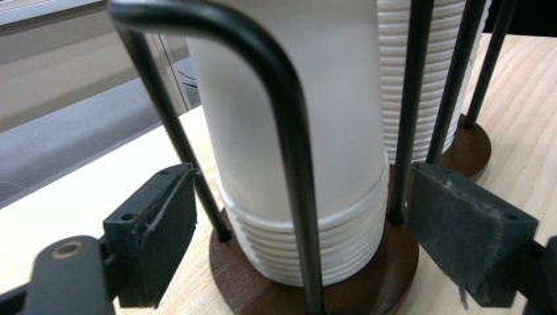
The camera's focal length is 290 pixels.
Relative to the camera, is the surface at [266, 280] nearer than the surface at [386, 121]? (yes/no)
Yes.
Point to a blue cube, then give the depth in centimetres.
I can't spot any blue cube.
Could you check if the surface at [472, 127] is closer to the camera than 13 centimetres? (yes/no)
No.
